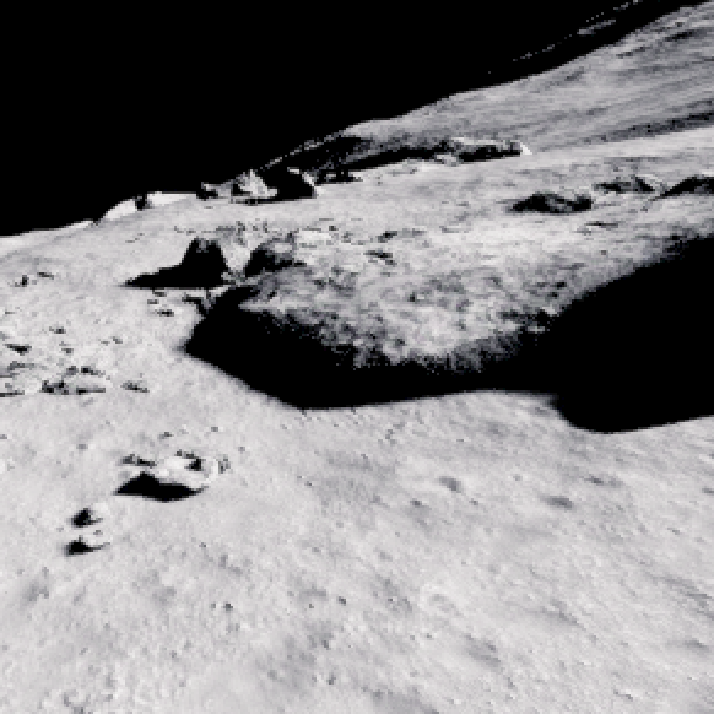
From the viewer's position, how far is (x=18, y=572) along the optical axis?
10.9m

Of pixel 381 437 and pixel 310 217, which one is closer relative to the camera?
pixel 381 437

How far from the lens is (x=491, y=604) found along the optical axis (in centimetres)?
935

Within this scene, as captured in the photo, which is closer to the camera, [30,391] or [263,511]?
[263,511]

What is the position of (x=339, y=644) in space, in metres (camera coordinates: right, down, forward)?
(-0.24, 3.20, 8.80)

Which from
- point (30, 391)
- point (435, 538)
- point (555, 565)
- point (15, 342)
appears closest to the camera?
point (555, 565)

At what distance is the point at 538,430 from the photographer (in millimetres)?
15518

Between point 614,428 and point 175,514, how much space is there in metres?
8.22

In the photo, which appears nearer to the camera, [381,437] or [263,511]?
[263,511]

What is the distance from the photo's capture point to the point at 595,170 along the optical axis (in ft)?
171

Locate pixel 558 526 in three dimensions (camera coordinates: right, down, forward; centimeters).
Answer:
(271, 235, 1129)

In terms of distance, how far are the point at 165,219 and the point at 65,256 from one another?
638 inches

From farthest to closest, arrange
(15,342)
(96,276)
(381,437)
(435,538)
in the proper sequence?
(96,276) → (15,342) → (381,437) → (435,538)

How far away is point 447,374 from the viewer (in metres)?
18.6

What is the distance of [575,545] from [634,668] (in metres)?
2.74

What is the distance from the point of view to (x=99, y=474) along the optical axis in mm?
14337

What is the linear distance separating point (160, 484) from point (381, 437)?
180 inches

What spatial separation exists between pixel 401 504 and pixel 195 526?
129 inches

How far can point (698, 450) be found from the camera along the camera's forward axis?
13.7m

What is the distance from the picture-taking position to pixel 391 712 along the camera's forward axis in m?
7.56

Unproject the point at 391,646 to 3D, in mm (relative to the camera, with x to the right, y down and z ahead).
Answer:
(328, 3156, 8668)

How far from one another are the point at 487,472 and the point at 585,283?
8383 mm

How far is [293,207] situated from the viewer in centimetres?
5749
